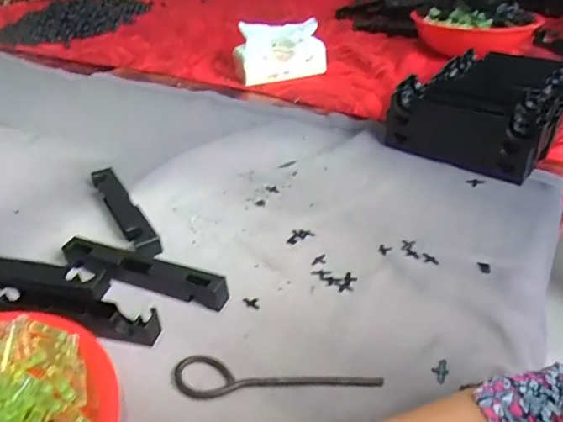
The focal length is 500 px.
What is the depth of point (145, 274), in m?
0.510
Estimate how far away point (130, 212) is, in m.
0.609
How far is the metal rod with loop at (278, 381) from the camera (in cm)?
42.3
